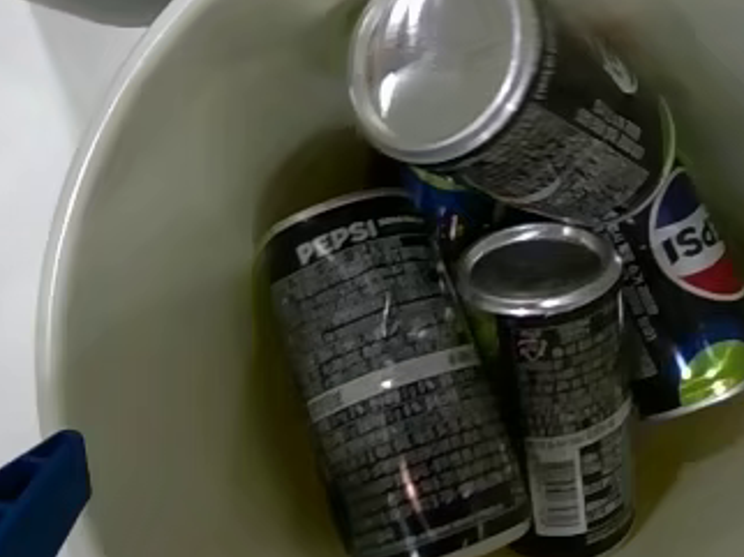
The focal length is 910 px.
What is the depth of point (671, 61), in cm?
27.5
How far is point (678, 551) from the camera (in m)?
0.283
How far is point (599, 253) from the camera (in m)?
0.269
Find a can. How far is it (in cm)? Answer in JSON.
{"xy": [407, 433], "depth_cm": 24.8}
